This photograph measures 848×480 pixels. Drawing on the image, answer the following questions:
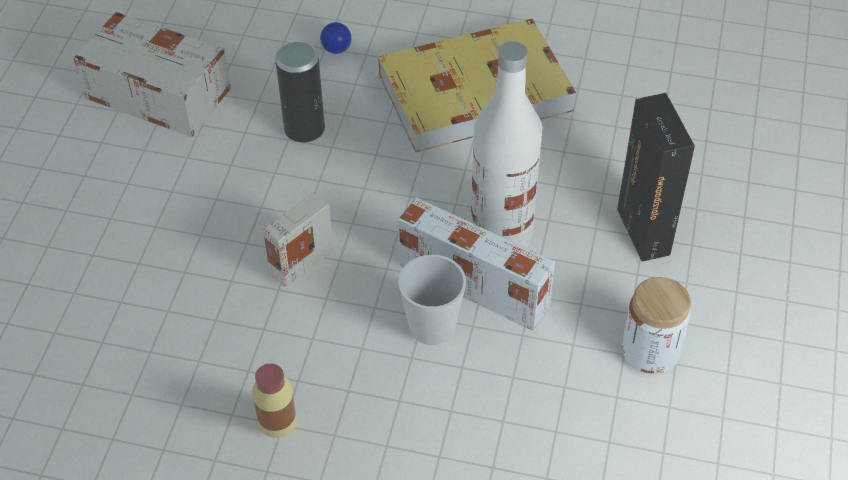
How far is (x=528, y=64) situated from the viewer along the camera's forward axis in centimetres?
176.8

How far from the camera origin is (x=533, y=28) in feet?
5.94

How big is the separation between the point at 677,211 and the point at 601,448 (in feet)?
0.96

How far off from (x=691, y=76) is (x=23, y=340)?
0.92 m

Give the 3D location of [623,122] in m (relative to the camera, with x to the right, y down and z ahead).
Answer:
(0.260, -0.153, 1.749)

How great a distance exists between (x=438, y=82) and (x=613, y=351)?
0.45 metres

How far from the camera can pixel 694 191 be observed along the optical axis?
167.4 cm

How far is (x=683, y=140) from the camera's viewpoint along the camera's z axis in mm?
1463

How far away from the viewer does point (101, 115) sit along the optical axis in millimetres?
1762

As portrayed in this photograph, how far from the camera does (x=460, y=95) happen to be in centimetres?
173.3

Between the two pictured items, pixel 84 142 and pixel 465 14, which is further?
pixel 465 14

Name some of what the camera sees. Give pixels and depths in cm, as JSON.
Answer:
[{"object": "ball", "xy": [335, 38], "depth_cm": 180.0}, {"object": "box", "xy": [654, 176], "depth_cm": 149.6}]

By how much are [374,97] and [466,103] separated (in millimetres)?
134

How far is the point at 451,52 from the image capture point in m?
1.78

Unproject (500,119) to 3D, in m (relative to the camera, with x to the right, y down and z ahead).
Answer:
(0.083, -0.130, 1.450)

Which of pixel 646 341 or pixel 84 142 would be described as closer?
pixel 646 341

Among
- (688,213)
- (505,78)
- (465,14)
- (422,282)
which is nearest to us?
(505,78)

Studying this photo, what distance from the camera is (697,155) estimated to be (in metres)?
1.71
